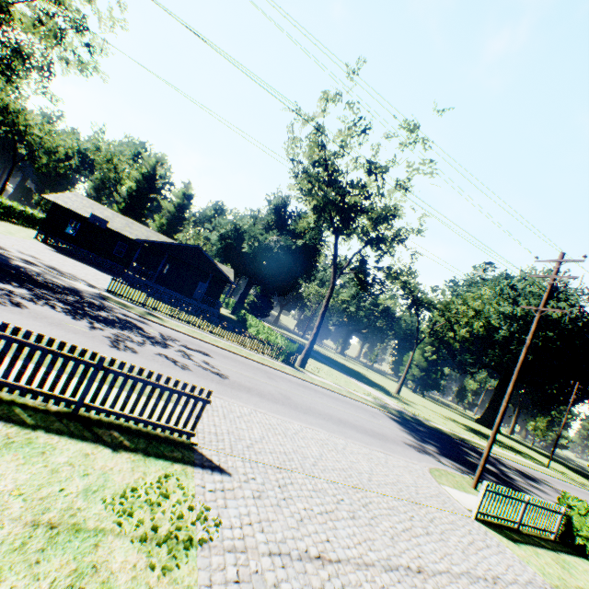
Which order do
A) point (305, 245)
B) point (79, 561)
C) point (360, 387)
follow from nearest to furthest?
1. point (79, 561)
2. point (360, 387)
3. point (305, 245)

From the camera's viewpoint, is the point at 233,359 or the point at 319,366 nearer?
the point at 233,359

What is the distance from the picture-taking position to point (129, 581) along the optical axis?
344cm

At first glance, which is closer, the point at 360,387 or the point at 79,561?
the point at 79,561

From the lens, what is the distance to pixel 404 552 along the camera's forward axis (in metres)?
6.41

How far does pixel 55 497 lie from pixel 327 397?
16.5 m

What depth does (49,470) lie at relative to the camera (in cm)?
440

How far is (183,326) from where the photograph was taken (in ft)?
66.4

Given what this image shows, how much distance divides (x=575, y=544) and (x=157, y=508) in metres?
16.3

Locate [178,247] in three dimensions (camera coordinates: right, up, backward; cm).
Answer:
(-1243, 506, -3144)

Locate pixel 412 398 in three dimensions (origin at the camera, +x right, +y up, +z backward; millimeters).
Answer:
(21496, -18820, -53531)

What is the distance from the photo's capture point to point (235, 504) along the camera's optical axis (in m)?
5.48

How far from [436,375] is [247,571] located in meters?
75.1

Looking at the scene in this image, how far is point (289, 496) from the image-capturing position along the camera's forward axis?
652 cm

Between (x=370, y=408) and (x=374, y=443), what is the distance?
9.49 metres

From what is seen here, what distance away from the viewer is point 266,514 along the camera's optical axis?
5598 mm

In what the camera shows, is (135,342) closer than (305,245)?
Yes

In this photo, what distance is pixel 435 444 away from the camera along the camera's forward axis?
20219 mm

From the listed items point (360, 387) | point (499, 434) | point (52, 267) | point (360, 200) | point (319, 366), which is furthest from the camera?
point (499, 434)

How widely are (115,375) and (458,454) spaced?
22782mm

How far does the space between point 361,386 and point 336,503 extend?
27931mm

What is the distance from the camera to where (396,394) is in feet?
148

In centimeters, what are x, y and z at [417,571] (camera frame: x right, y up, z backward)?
(249, -562, -596)
